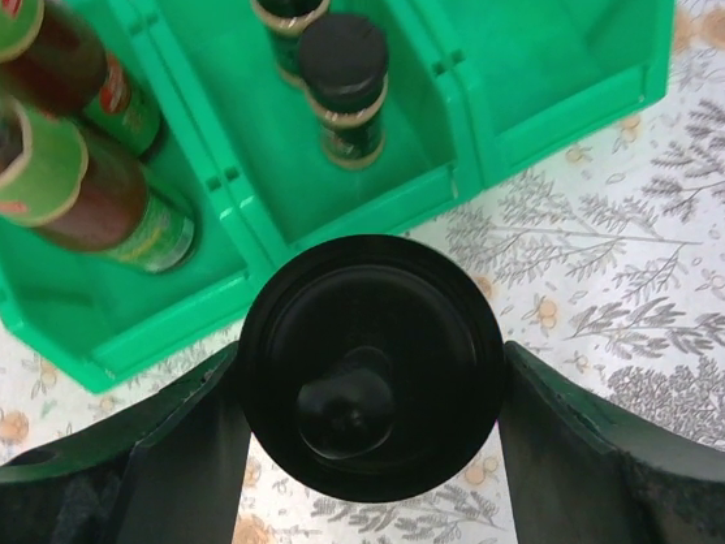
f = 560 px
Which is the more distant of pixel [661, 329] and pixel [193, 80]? Pixel [661, 329].
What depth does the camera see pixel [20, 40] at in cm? 22.1 centimeters.
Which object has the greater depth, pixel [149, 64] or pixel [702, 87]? Pixel [702, 87].
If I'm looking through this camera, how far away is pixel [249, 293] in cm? 30.3 centimeters.
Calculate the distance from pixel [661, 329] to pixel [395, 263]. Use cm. 27.2 centimeters.
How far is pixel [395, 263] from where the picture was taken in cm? 12.5 centimeters.
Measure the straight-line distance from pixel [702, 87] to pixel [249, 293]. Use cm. 30.7 centimeters.
